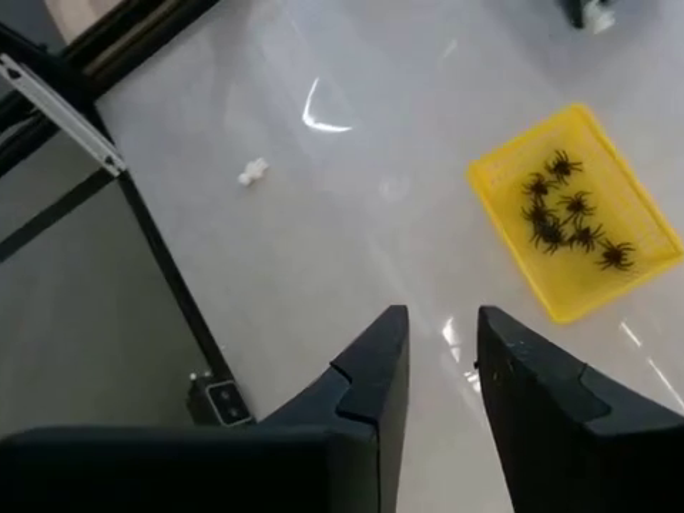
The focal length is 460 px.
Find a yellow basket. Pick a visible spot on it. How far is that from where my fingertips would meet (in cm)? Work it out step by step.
Where the fingertips would meet: at (454, 332), depth ≈ 10.9 cm
Yellow basket: at (574, 287), depth ≈ 40.7 cm
Ahead = object depth - fingertip depth = 40.7 - 10.9 = 29.8 cm
Right of the fingertips ≈ 13.5 cm
Down from the fingertips ≈ 1.1 cm
Distance = √(ahead² + right² + down²) = √(29.8² + 13.5² + 1.1²) = 32.7 cm
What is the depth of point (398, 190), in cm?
46.5
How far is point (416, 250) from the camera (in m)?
0.45
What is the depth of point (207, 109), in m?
0.54
